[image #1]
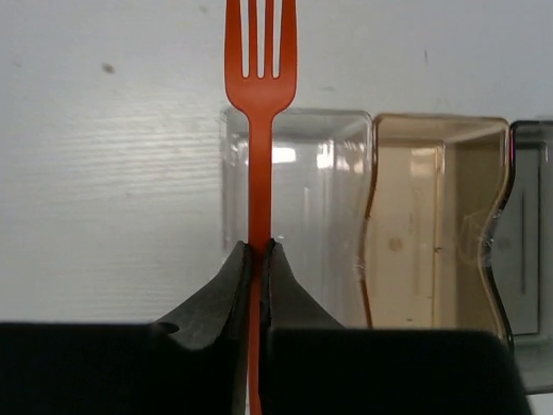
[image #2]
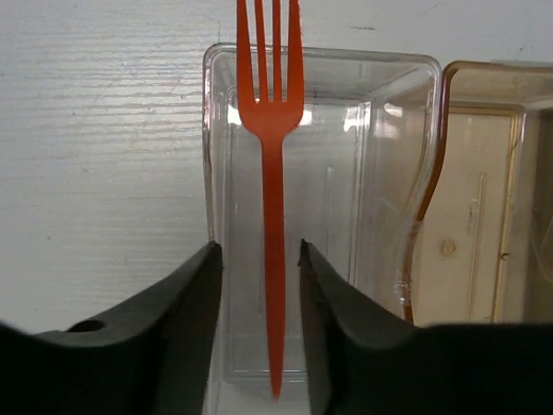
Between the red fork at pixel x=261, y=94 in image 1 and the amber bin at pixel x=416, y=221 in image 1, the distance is 19.9 cm.
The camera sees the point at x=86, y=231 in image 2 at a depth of 20.2 cm.
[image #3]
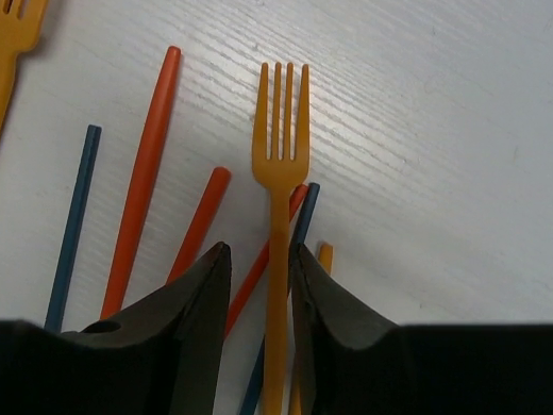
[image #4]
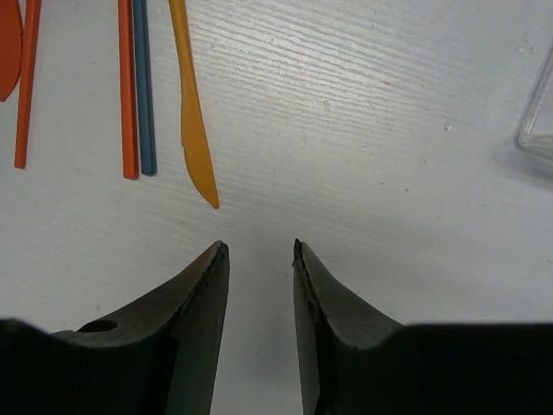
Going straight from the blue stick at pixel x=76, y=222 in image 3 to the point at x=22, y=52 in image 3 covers 6.7 cm.
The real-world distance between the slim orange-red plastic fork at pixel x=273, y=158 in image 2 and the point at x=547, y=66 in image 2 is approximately 16.4 cm.
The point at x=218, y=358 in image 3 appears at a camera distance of 12.0 cm.
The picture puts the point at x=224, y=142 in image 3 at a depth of 16.6 cm.
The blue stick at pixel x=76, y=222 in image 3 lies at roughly 16.7 cm from the camera.
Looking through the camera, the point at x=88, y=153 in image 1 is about 26.9 cm away.
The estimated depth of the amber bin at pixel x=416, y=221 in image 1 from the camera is 29.6 cm.
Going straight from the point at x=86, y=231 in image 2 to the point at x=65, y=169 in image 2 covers 3.1 cm.
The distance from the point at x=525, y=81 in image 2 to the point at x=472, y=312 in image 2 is 12.5 cm.
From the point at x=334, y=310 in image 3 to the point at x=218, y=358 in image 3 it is 5.0 cm.
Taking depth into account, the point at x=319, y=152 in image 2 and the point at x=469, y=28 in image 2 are 9.6 cm apart.
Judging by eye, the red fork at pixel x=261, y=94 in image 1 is 13.3 cm from the camera.
